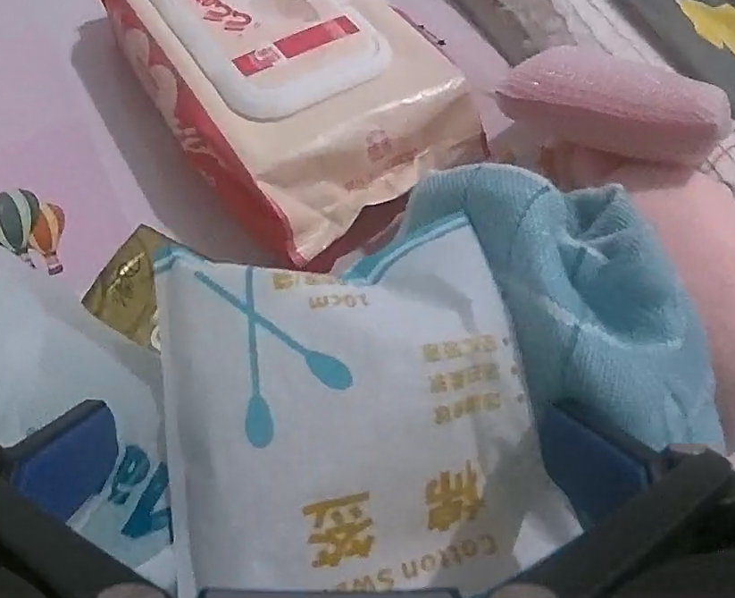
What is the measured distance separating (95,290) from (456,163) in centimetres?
15.8

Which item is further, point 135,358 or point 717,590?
point 135,358

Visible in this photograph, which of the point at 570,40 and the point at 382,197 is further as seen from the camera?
the point at 570,40

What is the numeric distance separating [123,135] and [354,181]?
121 millimetres

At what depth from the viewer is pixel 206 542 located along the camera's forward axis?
118 millimetres

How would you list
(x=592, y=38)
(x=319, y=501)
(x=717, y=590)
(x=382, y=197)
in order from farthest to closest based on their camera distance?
(x=592, y=38) > (x=382, y=197) > (x=319, y=501) > (x=717, y=590)

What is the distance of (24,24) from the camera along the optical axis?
33.0cm

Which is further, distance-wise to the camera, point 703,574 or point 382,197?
point 382,197

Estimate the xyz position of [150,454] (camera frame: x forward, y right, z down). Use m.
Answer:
(0.153, -0.052, 0.038)

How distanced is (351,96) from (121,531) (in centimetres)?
19.0

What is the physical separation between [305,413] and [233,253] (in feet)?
0.519

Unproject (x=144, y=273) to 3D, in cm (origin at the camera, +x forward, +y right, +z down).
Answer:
(23.4, -8.1, -0.9)

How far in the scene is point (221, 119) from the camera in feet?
0.823

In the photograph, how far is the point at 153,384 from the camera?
170 mm

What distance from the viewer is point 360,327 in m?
0.139

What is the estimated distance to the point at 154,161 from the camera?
294 millimetres

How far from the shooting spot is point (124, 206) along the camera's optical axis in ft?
0.923

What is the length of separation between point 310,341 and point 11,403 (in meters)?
0.077

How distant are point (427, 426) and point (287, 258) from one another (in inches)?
5.37

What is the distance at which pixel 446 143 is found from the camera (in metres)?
0.280

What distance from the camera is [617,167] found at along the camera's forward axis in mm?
222

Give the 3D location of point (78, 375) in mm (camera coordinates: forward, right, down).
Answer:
(160, -74, 21)

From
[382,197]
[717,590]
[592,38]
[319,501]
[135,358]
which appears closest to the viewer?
[717,590]
